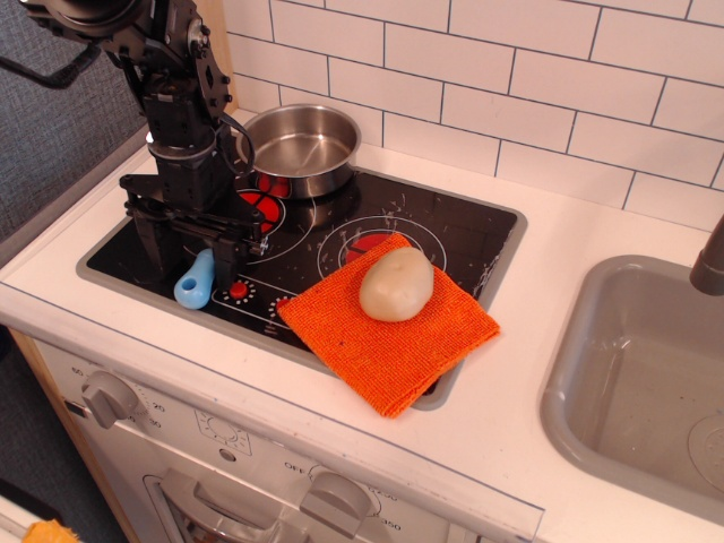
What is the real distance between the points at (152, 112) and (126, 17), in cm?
10.5
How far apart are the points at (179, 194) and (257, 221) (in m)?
0.051
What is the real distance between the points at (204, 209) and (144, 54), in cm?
11.5
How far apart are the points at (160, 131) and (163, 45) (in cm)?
7.8
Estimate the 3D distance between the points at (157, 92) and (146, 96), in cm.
0.7
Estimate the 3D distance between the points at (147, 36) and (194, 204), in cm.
12.4
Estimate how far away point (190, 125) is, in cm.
38.4
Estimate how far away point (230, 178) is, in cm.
44.6
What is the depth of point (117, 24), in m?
0.281
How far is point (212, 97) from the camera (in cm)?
38.4
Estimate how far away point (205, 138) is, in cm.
40.4
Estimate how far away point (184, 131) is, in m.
0.388
